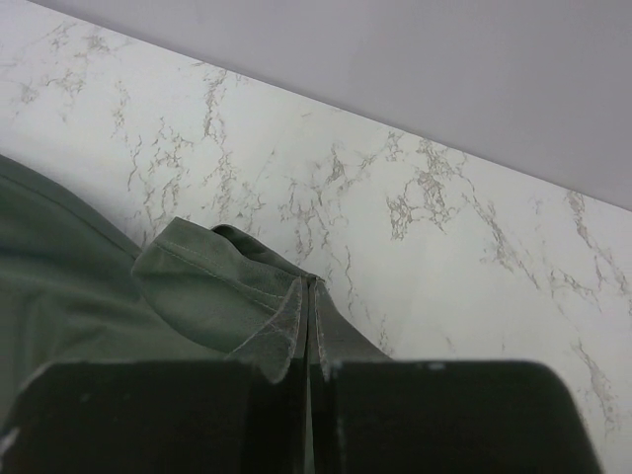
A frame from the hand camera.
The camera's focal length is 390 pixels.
the surface at column 304, row 178 distance to camera:
401 millimetres
distance to the surface at column 626, row 196 minus distance to the surface at column 273, row 412:
355 millimetres
camera-to-surface at column 354, row 394 distance:
33 millimetres
nearer item, the surface at column 308, row 53 vs the surface at column 170, row 277:
the surface at column 170, row 277
sensor-to-surface at column 567, row 246 distance:
389 millimetres
range the surface at column 170, row 277 to the surface at column 304, row 178:
184 millimetres
Euclidean distance the surface at column 273, row 412 to the surface at column 354, row 394:
18 millimetres
